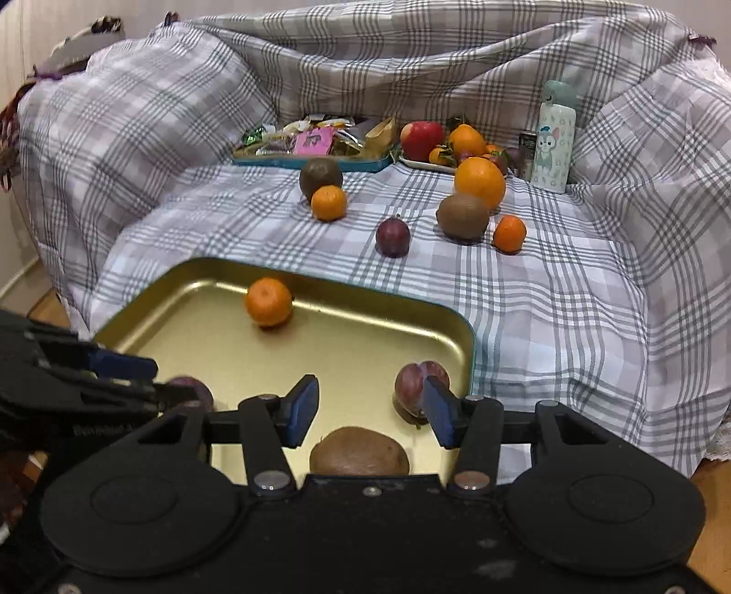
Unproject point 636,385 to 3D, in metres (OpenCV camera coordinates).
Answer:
(0.238, 0.077, 0.238)

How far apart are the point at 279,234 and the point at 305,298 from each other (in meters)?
0.113

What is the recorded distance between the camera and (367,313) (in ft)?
1.025

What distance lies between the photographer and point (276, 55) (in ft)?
1.803

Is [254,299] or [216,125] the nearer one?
[254,299]

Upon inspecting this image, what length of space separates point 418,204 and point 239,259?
0.798 ft

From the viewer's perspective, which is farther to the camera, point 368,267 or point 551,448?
point 368,267

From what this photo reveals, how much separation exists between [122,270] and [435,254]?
40.4cm

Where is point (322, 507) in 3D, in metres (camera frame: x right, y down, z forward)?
(-0.009, 0.035, 0.050)

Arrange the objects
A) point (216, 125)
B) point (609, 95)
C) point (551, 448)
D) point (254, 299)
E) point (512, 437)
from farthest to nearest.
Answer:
point (216, 125)
point (609, 95)
point (254, 299)
point (512, 437)
point (551, 448)

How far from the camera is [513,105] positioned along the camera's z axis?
1.703 ft

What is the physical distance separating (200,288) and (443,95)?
0.538m

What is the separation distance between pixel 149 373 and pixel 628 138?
612 millimetres

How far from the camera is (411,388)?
227 mm

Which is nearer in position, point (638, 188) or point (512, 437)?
point (512, 437)

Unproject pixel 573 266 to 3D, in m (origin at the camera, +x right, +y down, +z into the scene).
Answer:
(0.220, -0.039, 0.332)

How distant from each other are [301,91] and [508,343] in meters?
0.664

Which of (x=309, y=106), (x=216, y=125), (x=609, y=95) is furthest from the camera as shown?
(x=309, y=106)

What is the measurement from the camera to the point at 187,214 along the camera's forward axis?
0.449 metres

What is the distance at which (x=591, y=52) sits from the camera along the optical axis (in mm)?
369

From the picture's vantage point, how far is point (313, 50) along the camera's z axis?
0.584 meters

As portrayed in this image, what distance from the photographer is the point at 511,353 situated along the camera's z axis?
26.5cm

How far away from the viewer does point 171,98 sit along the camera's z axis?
1.539 ft
